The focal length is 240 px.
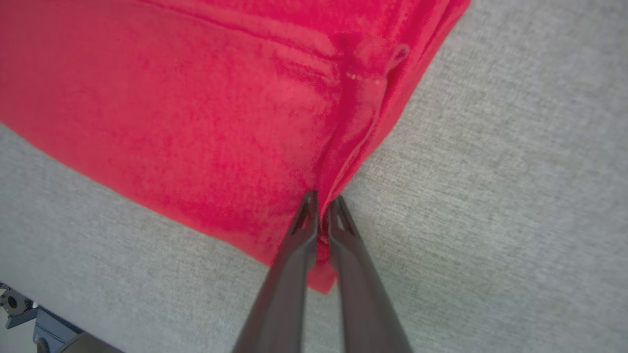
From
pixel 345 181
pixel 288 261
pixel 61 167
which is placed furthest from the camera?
pixel 61 167

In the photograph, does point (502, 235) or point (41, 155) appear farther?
point (41, 155)

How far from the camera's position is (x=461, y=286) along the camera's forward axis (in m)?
0.10

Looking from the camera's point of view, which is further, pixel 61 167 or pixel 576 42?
pixel 61 167

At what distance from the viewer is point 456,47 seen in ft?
0.27

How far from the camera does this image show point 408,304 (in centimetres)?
10.3

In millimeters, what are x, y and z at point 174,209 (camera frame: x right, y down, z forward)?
(-61, 15, 107)

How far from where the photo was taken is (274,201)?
98 millimetres

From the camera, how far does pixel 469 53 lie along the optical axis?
0.267 feet

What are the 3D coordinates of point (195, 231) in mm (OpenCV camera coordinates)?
(-54, 26, 111)

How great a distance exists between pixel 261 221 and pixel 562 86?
12.2 cm

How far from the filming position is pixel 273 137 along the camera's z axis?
93 mm

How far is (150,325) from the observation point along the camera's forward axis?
13.3cm

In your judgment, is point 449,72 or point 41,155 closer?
point 449,72

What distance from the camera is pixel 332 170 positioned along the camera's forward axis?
0.09 meters

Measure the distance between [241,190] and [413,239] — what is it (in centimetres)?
7.3

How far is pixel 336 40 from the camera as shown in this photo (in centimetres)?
8.1

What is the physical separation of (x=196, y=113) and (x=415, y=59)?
0.08 m

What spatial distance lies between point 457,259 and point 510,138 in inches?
1.98

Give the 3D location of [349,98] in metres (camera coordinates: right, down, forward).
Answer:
(0.013, -0.026, 0.082)

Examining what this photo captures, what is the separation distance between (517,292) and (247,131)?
0.415 ft

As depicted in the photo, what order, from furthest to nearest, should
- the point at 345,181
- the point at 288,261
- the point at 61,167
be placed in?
1. the point at 61,167
2. the point at 345,181
3. the point at 288,261

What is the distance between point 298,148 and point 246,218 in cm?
3.8
